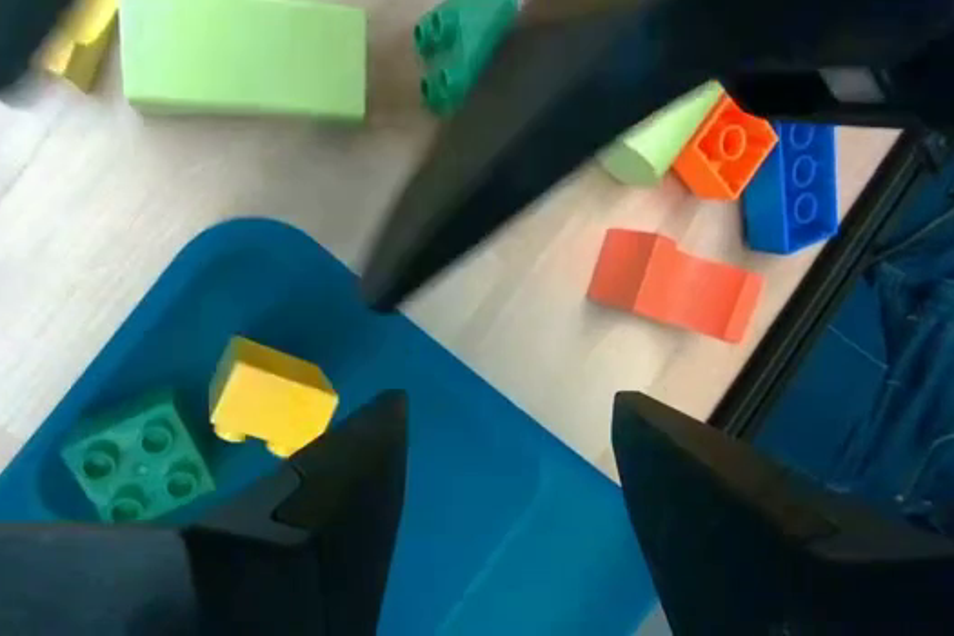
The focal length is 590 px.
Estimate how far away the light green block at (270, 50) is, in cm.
14.4
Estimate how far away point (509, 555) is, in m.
0.258
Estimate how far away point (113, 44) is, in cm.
16.2
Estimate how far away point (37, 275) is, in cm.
16.7
